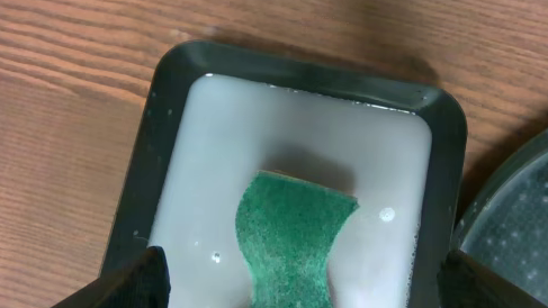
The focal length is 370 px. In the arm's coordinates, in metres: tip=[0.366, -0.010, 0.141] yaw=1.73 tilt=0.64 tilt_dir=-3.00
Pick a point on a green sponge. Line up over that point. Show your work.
Green sponge: pixel (292, 251)
Spot straight below the gripper: (300, 234)
Gap right in the image ≈ -0.005 m
Gap up in the image ≈ -0.009 m
Image right, in the arm's axes = (cos(yaw), sin(yaw)) = (cos(1.73), sin(1.73)) = (-0.159, 0.987)
Image up, in the arm's axes = (-sin(yaw), cos(yaw)) = (-0.987, -0.159)
Move = gap right * image right + gap up * image up = -0.005 * (-0.159, 0.987) + (-0.009) * (-0.987, -0.159) = (0.010, -0.004) m
Goal = tip + move = (0.366, -0.010) + (0.010, -0.004) = (0.376, -0.014) m
Length of the move = sqrt(0.010^2 + (-0.004)^2) = 0.011 m
Lined up to begin with (within 0.02 m)? 0.011 < 0.02, so yes
